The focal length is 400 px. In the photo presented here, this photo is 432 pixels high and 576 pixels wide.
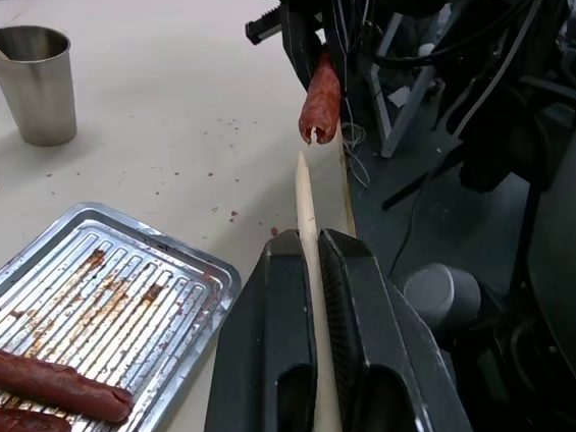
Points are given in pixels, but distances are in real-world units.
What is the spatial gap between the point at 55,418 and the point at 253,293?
0.190m

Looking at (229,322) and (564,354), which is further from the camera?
(564,354)

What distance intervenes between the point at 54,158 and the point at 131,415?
241mm

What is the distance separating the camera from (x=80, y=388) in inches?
7.99

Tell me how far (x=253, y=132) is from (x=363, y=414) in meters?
0.388

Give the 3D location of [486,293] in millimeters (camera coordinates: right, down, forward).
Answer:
(233, 92, 470)

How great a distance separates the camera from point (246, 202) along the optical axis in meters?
0.354

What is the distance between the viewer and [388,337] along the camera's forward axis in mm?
62

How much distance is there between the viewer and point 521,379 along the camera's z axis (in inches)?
13.88

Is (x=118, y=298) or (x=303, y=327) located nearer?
(x=303, y=327)

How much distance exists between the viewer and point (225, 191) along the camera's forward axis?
360 mm

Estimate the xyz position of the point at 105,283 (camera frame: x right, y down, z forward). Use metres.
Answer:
(-0.123, 0.046, 0.267)

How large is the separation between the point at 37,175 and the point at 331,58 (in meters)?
0.268

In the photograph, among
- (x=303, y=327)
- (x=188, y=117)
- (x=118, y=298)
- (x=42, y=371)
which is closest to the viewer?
(x=303, y=327)

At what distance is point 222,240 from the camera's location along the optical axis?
0.318 m

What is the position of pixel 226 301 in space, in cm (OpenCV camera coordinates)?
(-4.1, 5.8, 27.0)

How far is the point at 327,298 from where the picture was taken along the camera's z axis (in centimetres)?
7.8

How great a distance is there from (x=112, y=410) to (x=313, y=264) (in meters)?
0.171

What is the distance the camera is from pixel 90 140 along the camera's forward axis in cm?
37.3

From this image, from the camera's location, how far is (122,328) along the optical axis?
0.812 feet

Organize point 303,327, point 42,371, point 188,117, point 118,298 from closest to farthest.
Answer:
1. point 303,327
2. point 42,371
3. point 118,298
4. point 188,117

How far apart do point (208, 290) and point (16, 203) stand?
0.168 m

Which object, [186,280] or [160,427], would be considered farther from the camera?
[186,280]
